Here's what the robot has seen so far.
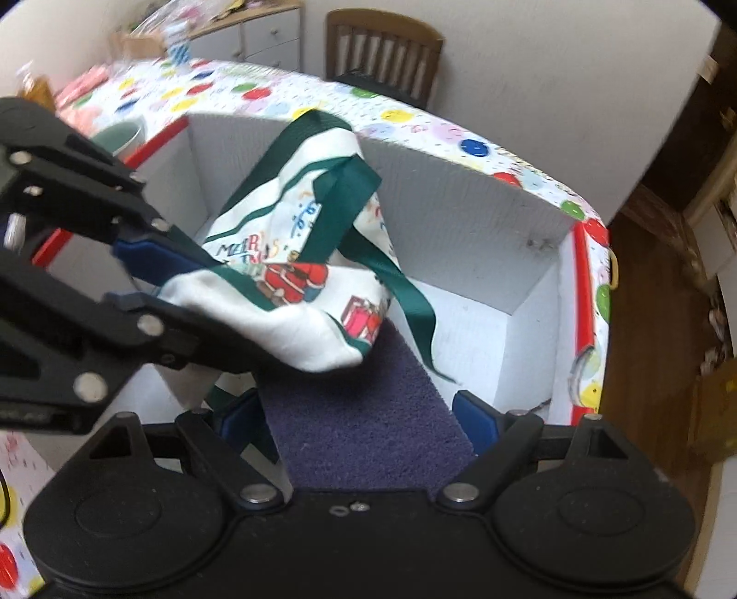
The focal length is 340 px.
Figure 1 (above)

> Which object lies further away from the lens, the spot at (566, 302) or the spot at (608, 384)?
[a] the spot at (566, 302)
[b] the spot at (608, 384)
[b] the spot at (608, 384)
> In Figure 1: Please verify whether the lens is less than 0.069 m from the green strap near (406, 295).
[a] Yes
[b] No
[b] No
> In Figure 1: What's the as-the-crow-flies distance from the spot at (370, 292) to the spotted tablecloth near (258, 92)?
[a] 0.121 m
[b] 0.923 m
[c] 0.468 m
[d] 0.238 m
[c] 0.468 m
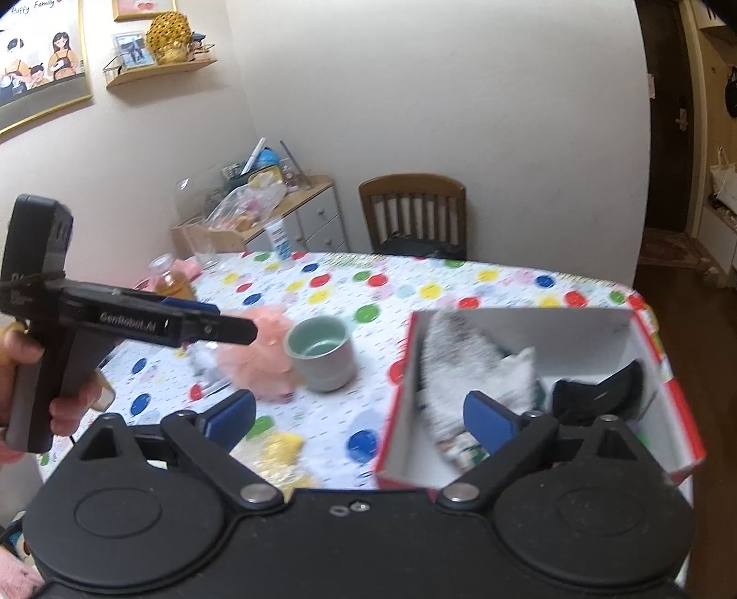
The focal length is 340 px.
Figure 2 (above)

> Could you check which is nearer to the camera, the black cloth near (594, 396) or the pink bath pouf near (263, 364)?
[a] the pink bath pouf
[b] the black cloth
[b] the black cloth
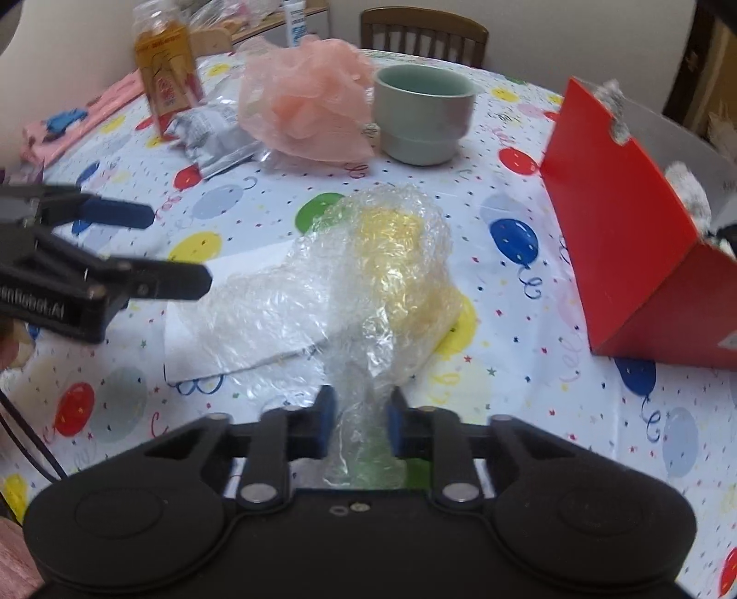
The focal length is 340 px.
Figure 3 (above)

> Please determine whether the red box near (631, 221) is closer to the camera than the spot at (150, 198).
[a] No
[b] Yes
[b] Yes
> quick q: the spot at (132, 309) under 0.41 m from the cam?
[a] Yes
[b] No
[a] Yes
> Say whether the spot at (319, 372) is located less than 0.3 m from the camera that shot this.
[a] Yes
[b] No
[a] Yes
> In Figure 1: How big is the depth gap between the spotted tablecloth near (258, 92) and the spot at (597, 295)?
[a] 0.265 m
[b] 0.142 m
[b] 0.142 m
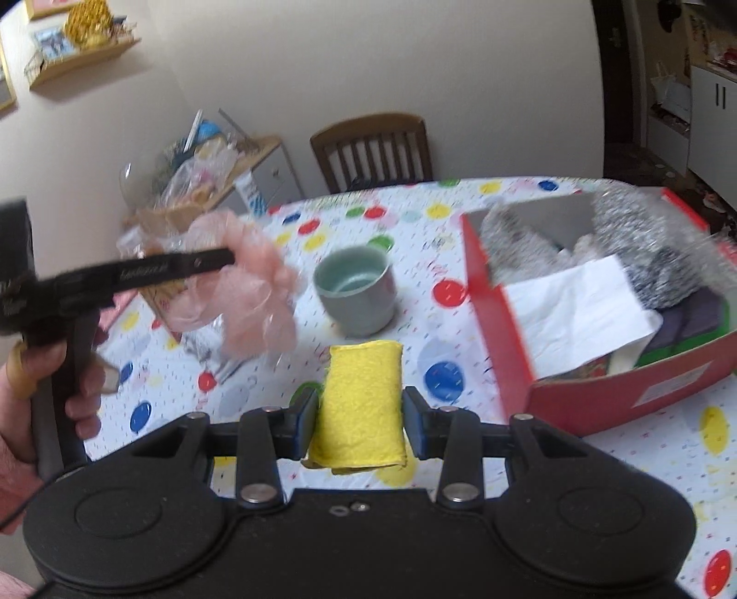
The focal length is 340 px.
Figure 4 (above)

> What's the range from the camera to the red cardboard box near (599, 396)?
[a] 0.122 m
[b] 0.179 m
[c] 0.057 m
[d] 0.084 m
[b] 0.179 m
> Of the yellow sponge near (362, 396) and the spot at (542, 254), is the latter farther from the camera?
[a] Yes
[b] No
[a] Yes
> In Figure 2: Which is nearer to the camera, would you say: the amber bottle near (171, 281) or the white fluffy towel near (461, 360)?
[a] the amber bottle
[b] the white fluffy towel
[b] the white fluffy towel
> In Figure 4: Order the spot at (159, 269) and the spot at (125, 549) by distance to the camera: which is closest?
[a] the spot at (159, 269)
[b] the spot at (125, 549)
[b] the spot at (125, 549)
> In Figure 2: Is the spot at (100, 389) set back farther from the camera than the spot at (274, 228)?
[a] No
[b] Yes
[a] No
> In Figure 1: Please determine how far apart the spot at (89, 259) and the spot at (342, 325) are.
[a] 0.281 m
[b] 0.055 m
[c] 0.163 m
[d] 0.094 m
[c] 0.163 m
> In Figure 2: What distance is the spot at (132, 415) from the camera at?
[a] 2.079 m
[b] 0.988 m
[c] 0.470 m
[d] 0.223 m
[c] 0.470 m
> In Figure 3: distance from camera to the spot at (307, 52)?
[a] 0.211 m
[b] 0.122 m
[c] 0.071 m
[a] 0.211 m
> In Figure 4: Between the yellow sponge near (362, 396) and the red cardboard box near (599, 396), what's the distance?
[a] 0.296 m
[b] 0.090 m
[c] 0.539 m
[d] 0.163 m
[d] 0.163 m
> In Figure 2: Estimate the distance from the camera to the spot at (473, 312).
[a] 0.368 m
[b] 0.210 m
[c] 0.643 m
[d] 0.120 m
[a] 0.368 m
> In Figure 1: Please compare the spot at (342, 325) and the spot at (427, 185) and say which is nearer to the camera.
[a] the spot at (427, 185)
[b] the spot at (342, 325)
[b] the spot at (342, 325)
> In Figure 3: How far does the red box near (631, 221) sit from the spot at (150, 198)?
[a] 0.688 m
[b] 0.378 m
[b] 0.378 m
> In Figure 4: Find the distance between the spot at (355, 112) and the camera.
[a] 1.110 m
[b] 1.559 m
[a] 1.110 m
